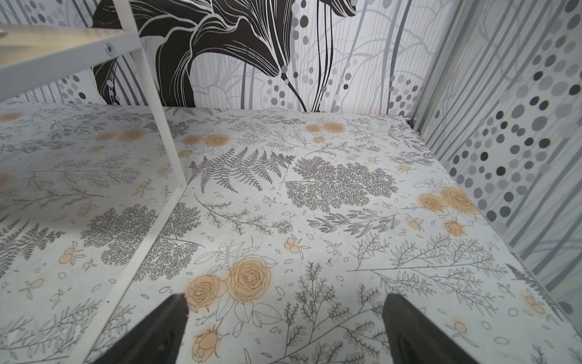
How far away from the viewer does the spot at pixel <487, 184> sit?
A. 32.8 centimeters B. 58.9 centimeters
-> A
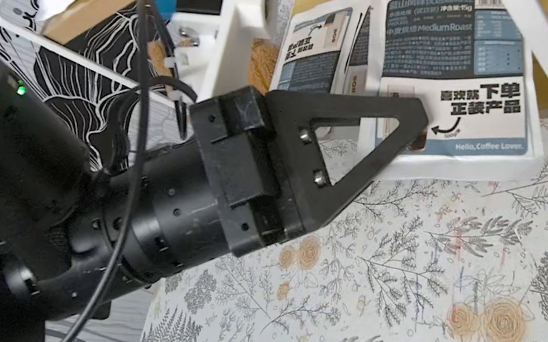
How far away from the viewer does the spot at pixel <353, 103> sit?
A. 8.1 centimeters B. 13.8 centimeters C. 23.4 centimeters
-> C
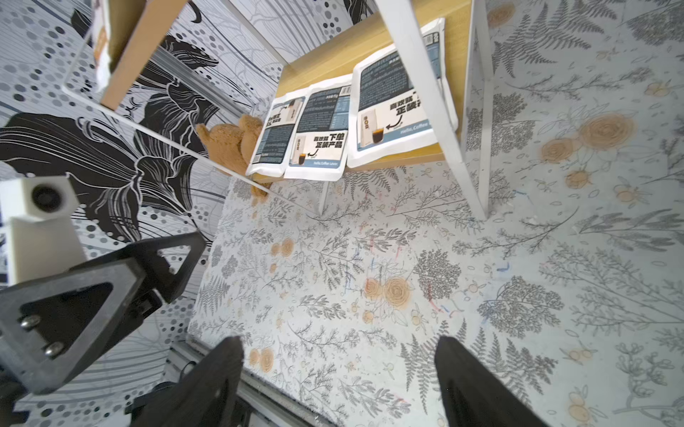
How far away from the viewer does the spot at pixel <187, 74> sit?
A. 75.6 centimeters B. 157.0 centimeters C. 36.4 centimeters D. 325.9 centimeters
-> A
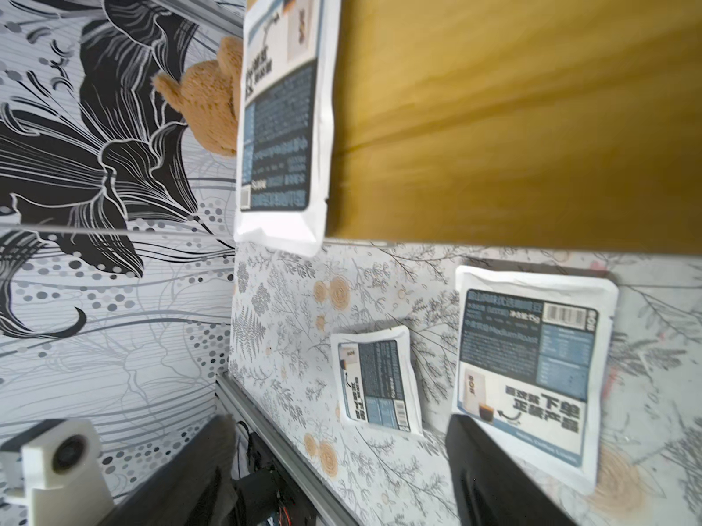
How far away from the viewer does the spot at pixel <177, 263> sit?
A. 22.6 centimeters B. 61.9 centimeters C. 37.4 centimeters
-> B
